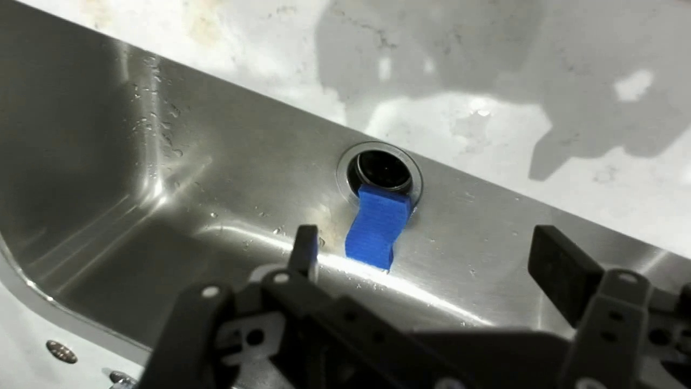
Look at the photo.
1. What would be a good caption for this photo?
A gripper reaches towards a blue strip in a stainless steel sink.
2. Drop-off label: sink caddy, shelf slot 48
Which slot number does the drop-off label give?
The label gives slot 48.
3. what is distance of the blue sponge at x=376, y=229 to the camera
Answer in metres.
0.547 m.
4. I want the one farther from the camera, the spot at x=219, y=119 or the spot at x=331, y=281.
The spot at x=331, y=281.
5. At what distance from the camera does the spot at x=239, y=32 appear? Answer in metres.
0.198 m.
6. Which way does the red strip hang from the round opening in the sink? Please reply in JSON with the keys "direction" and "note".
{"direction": "down into the basin", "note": "The strip is blue, not red."}
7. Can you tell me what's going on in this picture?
A black gripper is held over a metal sink, where a blue strip of soft-looking material hangs from a round opening with a metal rim.
